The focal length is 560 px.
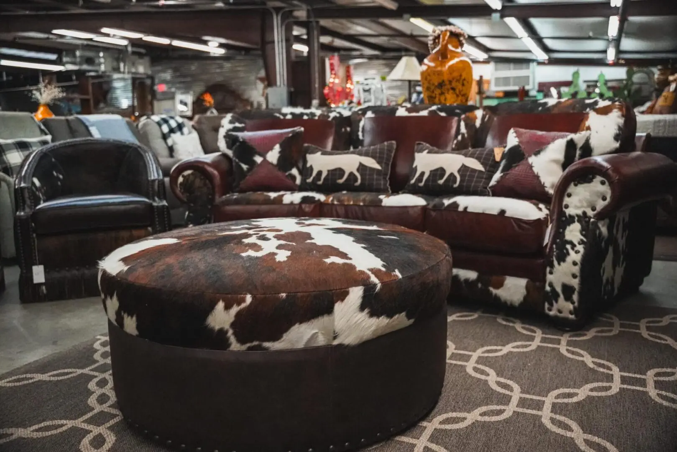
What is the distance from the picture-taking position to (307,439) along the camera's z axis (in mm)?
1298

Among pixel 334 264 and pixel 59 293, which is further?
pixel 59 293

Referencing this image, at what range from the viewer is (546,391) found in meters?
1.71

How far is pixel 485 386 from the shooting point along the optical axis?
174cm

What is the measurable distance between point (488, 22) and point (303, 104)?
11.2ft

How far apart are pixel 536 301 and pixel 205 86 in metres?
12.5

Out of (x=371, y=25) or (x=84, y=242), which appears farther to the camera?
(x=371, y=25)

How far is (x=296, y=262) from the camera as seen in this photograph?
1389 mm

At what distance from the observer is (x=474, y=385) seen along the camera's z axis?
1.75 m

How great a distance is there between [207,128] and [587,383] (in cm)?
407

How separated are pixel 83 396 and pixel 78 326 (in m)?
0.80

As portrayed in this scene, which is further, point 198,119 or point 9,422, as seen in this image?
point 198,119

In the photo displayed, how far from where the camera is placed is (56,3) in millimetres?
7750

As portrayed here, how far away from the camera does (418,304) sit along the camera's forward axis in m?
1.40

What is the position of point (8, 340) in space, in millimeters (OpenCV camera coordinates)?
(-1337, 466, 2277)

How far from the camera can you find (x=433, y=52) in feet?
11.2

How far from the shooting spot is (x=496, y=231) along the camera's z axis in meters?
2.32

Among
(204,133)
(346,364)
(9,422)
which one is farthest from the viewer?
(204,133)

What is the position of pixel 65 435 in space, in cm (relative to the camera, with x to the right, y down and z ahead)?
(-73, 56, 149)

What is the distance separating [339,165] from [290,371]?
189cm

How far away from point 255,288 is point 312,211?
1645 mm

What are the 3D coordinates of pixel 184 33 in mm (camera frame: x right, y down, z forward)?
(-2222, -2780, 8102)

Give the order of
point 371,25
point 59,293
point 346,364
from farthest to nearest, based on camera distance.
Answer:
point 371,25, point 59,293, point 346,364
